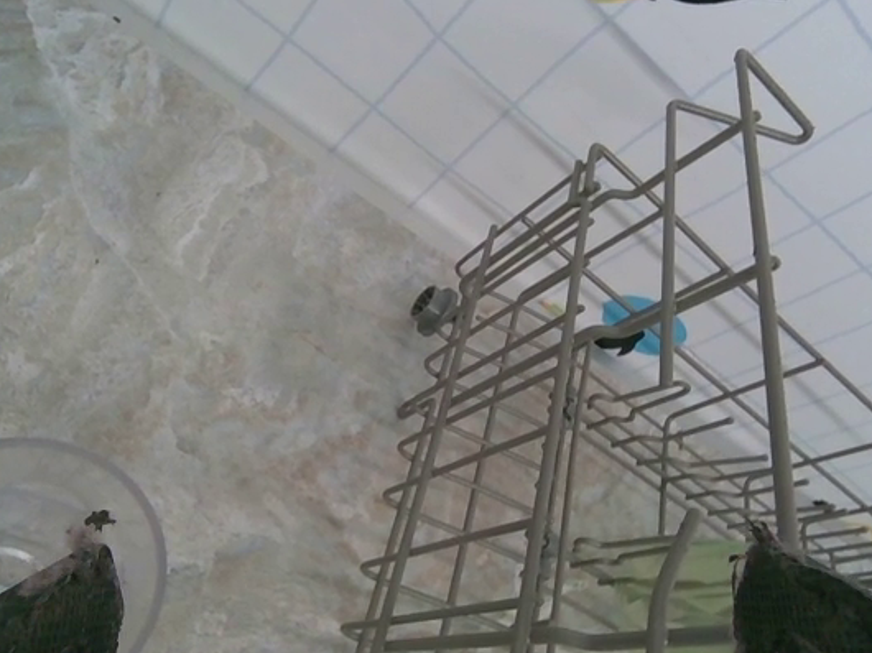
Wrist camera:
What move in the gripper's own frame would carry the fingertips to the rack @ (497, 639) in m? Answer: You'd move 0.023 m to the right, 0.103 m down and 0.072 m forward.
